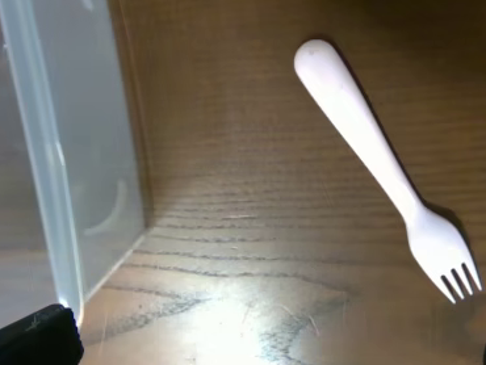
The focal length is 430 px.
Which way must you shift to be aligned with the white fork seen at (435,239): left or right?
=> right
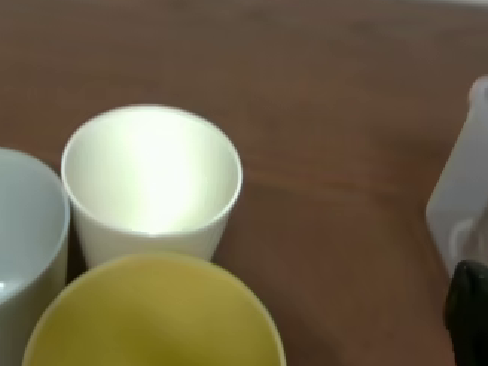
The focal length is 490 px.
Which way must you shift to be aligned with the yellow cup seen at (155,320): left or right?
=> left
